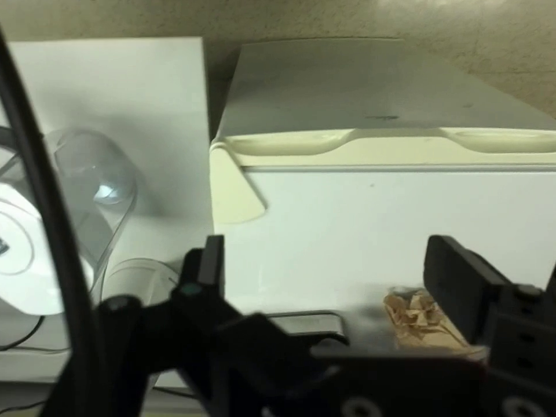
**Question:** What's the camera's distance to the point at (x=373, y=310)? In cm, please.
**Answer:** The distance from the camera to the point at (x=373, y=310) is 66.0 cm.

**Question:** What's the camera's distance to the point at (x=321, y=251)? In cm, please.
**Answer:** The distance from the camera to the point at (x=321, y=251) is 61.3 cm.

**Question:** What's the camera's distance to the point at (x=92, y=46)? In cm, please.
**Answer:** The distance from the camera to the point at (x=92, y=46) is 62.0 cm.

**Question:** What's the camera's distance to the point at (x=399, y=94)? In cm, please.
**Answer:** The distance from the camera to the point at (x=399, y=94) is 70.3 cm.

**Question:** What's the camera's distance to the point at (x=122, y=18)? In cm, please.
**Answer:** The distance from the camera to the point at (x=122, y=18) is 124.0 cm.

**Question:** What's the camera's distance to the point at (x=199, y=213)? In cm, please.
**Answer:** The distance from the camera to the point at (x=199, y=213) is 75.7 cm.

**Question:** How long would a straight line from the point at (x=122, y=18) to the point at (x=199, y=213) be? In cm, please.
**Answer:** From the point at (x=122, y=18) to the point at (x=199, y=213) it is 81.8 cm.

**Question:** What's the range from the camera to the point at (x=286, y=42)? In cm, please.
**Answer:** The point at (x=286, y=42) is at a depth of 126.8 cm.

